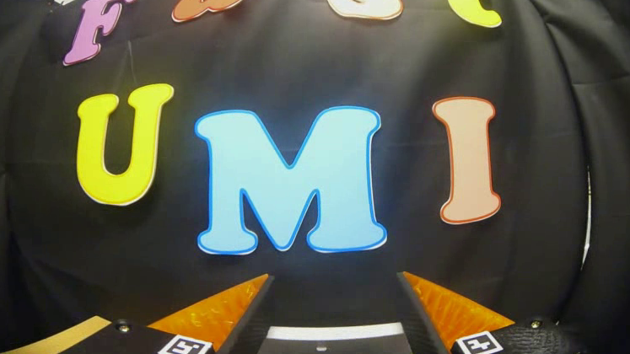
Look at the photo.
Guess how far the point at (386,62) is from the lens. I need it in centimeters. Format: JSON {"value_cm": 48.7}
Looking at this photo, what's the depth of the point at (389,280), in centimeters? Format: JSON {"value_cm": 46.8}
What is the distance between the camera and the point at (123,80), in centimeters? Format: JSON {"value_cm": 47.6}
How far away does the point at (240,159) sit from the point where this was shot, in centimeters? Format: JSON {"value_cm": 46.6}
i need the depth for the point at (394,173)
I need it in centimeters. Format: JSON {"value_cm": 47.3}
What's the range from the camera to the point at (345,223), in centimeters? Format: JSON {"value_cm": 46.3}
